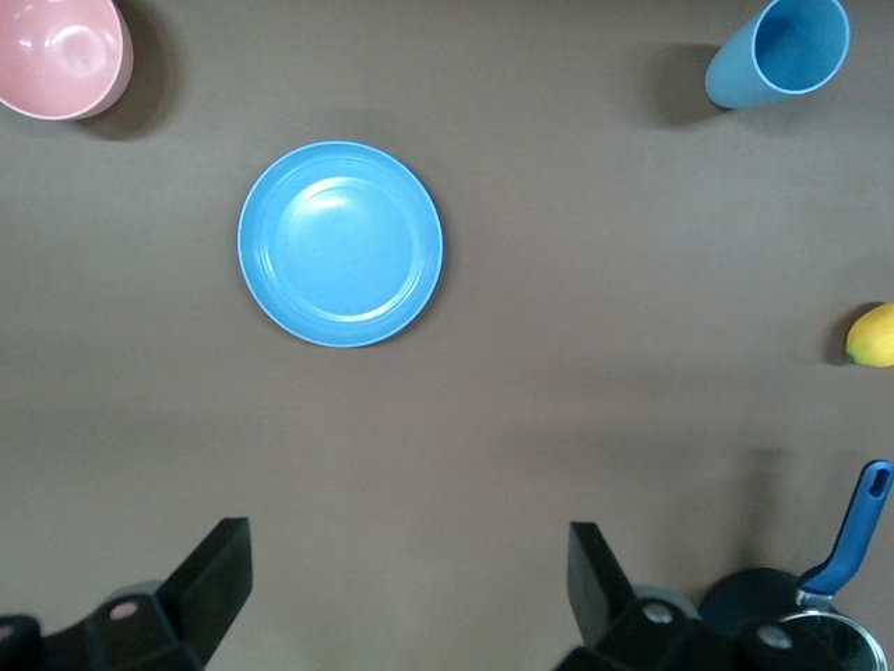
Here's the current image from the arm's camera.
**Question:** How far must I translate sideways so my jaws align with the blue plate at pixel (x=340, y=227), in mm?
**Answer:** Around 96 millimetres to the left.

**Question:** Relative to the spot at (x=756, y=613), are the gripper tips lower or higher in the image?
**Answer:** In the image, the gripper tips appear higher than the spot at (x=756, y=613).

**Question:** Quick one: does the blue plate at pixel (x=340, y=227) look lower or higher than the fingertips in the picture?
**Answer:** The blue plate at pixel (x=340, y=227) is higher in the picture.

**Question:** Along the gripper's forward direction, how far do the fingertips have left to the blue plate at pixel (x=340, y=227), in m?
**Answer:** 0.393 metres.

